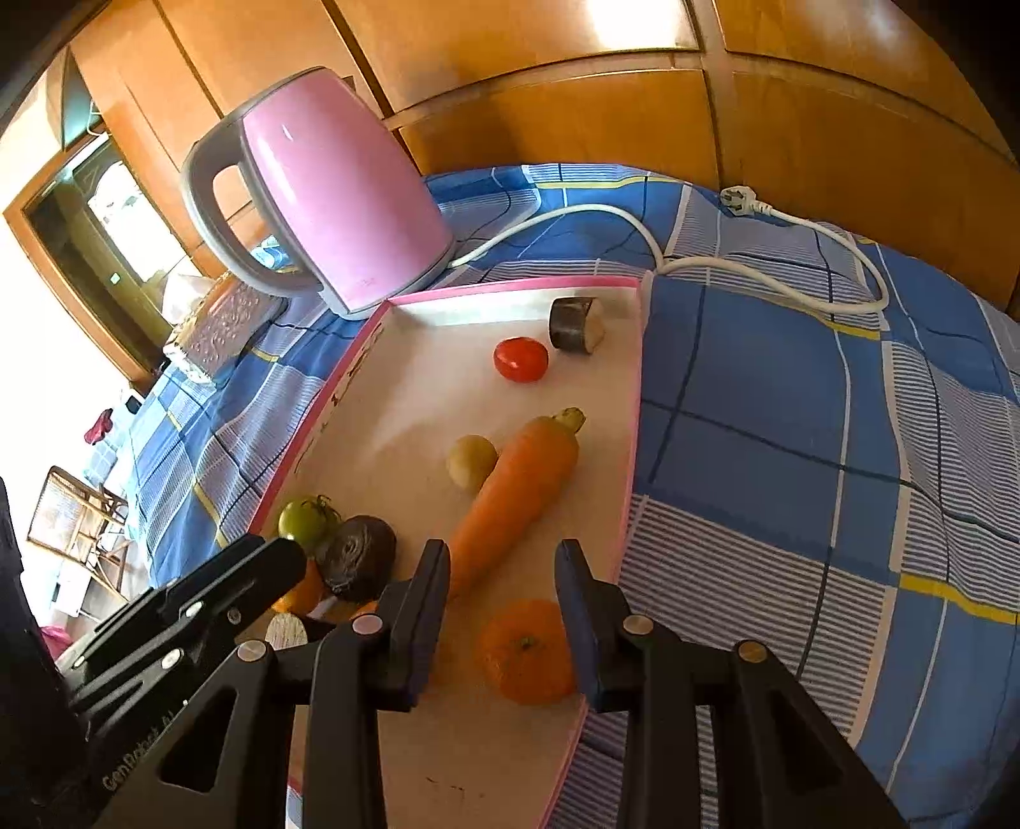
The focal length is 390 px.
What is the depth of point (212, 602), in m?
0.091
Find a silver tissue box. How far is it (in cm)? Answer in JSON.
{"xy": [217, 326], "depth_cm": 39.4}
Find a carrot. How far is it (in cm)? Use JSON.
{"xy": [517, 491], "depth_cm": 16.1}
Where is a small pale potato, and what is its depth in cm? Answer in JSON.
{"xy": [470, 461], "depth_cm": 19.0}
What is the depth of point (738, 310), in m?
0.197
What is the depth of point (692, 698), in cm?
5.3
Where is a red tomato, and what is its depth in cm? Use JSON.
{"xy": [521, 359], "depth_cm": 20.9}
